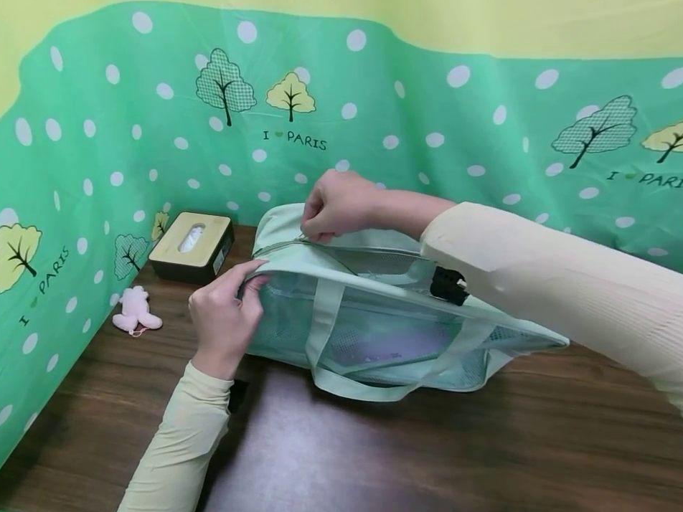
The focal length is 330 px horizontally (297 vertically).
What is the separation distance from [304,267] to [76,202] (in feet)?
1.087

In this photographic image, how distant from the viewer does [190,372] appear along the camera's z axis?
32.5cm

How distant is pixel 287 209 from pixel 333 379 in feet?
0.852

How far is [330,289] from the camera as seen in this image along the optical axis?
348 mm

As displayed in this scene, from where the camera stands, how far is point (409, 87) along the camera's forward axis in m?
0.489

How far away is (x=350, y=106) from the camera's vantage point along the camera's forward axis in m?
0.534

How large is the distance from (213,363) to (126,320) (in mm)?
308

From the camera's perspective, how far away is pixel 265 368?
20.35 inches

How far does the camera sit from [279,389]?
49.4 cm

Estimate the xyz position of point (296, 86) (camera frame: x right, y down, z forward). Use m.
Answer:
(-0.068, -0.283, 0.498)

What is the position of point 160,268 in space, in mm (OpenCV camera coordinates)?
(-342, 27, 593)

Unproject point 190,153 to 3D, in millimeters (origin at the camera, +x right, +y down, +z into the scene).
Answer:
(-290, -221, 612)

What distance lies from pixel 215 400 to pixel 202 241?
15.05 inches

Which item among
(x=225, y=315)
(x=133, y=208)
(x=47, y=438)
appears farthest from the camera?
(x=133, y=208)

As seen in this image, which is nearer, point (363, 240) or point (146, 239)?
point (363, 240)

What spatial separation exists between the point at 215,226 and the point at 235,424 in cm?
39.7

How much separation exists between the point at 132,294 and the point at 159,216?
8.20 inches

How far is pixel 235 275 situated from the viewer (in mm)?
331

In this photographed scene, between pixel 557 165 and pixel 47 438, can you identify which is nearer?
pixel 47 438

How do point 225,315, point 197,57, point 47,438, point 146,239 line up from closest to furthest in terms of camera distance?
point 225,315, point 47,438, point 197,57, point 146,239

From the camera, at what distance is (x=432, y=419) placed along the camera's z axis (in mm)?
488

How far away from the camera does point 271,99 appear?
522 mm

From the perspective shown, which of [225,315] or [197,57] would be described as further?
[197,57]
